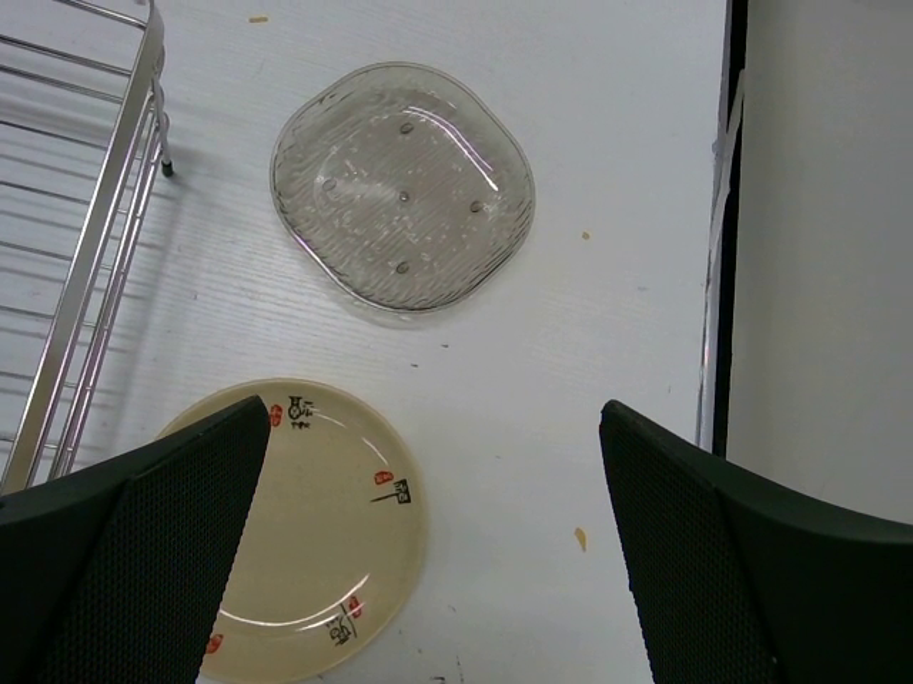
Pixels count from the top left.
(1) If the gripper's shell got scuffed by the black rail at (729, 257), which side, left or right in the camera's view, would the scuff least likely be on?
Solution: Left.
(2) Should the camera pan right to bring the black rail at (729, 257) to the centre of the shot?
Solution: Yes.
(3) To hold on to the cream-tan plate at (300, 527) for as long as possible while panning, which way should the camera go, left or right?
Solution: Left.
